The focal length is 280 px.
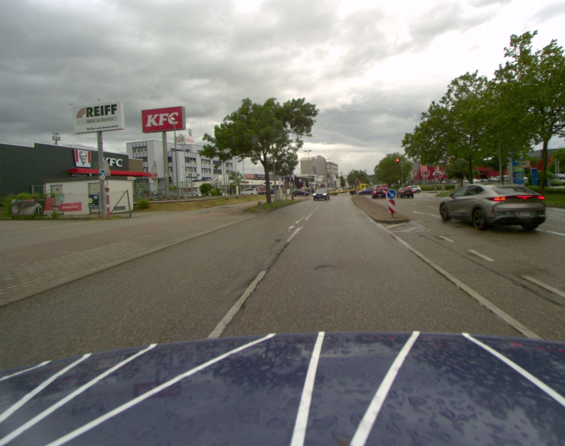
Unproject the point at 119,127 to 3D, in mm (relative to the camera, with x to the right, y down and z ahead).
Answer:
(-8494, -5182, 15877)

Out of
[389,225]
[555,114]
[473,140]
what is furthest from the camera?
[473,140]

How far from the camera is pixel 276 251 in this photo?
7.87m

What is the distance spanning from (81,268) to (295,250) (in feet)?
15.8

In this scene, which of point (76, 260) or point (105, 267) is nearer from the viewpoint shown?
point (105, 267)

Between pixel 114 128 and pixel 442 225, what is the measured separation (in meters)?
17.1

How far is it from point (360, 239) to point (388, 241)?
0.91 m

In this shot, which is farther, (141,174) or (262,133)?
(141,174)

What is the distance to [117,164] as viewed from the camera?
118ft

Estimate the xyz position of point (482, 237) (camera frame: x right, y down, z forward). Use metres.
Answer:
(6.36, 0.50, 8.16)

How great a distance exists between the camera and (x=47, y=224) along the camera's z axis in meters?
16.7

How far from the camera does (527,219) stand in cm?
689

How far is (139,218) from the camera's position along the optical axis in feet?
58.8

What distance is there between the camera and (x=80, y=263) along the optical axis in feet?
24.3

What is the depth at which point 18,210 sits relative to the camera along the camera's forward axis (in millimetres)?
19410

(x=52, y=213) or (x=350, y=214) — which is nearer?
(x=350, y=214)

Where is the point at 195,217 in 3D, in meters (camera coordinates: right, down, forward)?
(-5.15, -0.47, 18.40)

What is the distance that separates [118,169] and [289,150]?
21132mm

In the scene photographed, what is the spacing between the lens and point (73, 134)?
54.6ft

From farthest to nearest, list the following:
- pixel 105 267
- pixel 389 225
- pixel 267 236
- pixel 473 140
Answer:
pixel 473 140 > pixel 389 225 > pixel 267 236 > pixel 105 267

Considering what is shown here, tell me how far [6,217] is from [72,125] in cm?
992

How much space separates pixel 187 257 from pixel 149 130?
3730 cm

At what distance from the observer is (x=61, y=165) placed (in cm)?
3048
